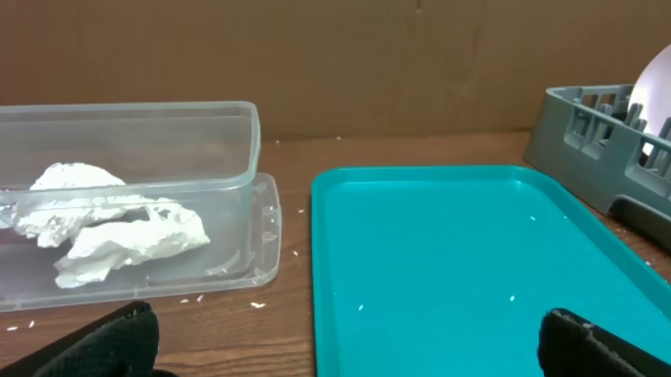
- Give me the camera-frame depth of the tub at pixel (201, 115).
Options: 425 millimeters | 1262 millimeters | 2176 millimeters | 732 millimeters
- 425 millimeters
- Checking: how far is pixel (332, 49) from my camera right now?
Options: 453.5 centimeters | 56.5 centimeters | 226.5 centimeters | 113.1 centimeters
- 56.5 centimeters
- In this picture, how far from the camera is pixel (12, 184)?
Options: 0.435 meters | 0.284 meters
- 0.435 meters
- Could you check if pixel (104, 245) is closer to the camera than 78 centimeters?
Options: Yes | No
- Yes
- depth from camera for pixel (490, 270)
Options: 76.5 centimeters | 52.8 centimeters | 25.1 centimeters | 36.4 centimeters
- 36.4 centimeters
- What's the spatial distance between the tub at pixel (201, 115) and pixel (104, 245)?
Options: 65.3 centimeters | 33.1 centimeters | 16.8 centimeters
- 16.8 centimeters
